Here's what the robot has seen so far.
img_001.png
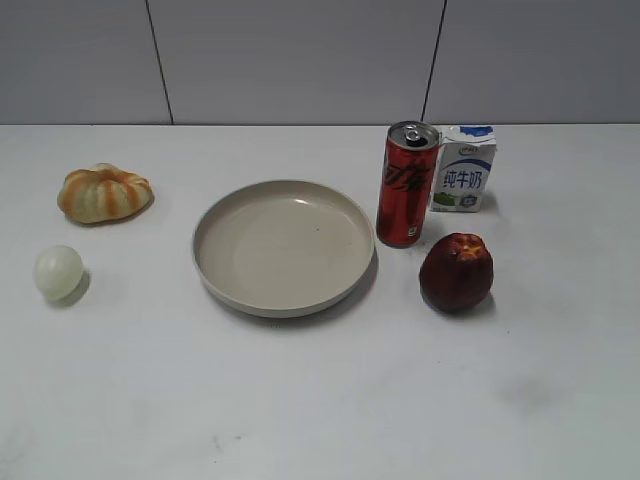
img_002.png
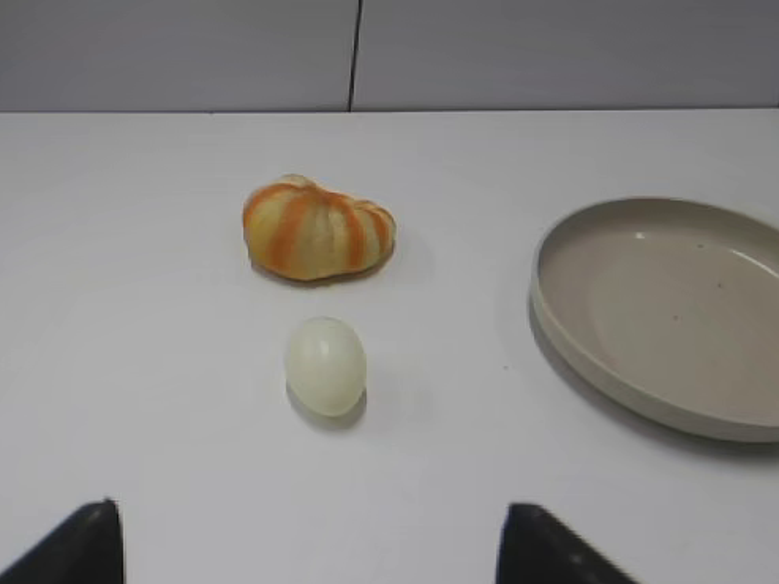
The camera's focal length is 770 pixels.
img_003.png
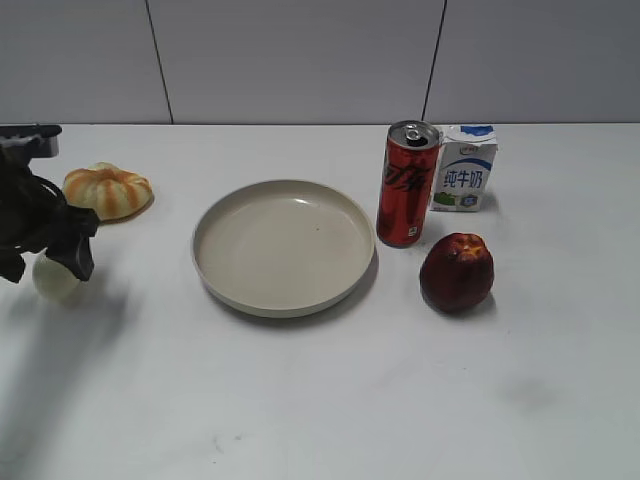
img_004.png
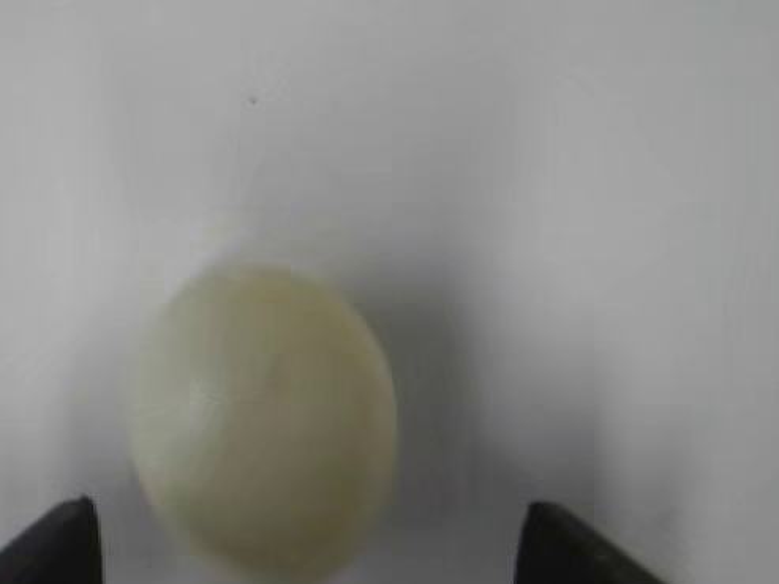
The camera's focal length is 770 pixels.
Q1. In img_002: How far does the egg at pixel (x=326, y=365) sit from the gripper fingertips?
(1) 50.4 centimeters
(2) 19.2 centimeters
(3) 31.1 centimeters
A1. 3

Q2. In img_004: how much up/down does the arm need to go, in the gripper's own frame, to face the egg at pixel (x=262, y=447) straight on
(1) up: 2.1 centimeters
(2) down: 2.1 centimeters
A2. 1

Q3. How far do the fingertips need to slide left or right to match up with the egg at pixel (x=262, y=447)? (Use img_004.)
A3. Left: 0.7 centimeters

